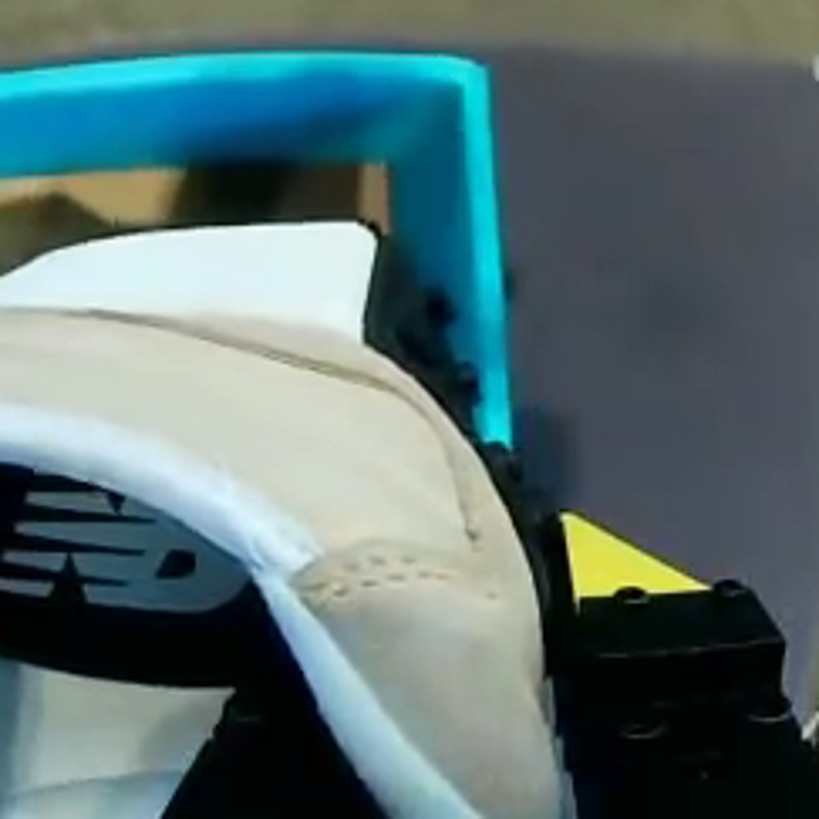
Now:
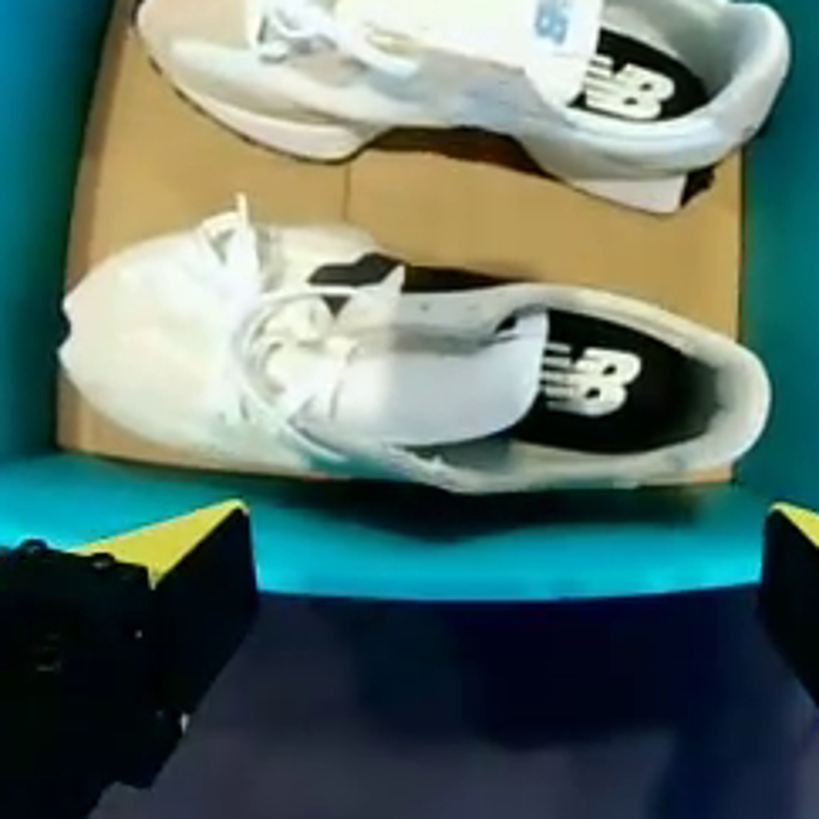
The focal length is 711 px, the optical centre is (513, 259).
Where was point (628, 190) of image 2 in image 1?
hidden
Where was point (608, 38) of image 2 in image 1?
hidden
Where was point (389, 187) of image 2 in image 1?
hidden
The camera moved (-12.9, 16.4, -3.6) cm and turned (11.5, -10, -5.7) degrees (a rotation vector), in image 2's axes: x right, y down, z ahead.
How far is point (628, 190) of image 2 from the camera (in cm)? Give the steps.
Same point in image 1: hidden, so can't triangulate
Depth by eye ~ 34.4 cm
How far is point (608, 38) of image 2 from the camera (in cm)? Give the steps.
Same point in image 1: hidden, so can't triangulate
Depth by eye ~ 32.2 cm
